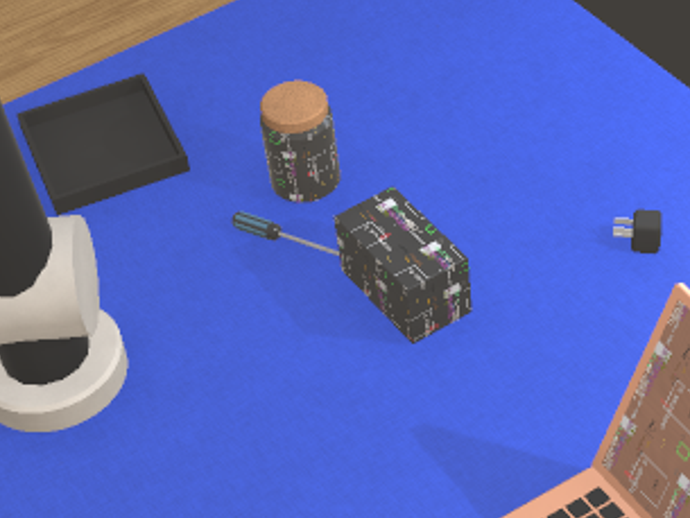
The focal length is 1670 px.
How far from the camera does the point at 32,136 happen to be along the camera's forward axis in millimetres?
1794

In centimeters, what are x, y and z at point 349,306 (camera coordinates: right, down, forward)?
(0.4, 4.5, 157.4)

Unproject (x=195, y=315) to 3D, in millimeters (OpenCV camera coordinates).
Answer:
(-141, 54, 1586)

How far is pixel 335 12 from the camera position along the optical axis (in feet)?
6.23

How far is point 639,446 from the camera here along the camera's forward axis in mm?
1351

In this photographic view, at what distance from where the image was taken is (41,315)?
4.650 ft

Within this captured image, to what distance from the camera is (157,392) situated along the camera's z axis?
152.3cm

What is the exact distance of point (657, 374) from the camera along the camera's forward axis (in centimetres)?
132.7

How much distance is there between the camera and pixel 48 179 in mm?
1714

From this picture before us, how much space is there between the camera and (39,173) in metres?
1.75

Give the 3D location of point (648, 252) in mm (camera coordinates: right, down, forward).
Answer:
(286, -6, 1578)

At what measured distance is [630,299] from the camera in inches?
60.79
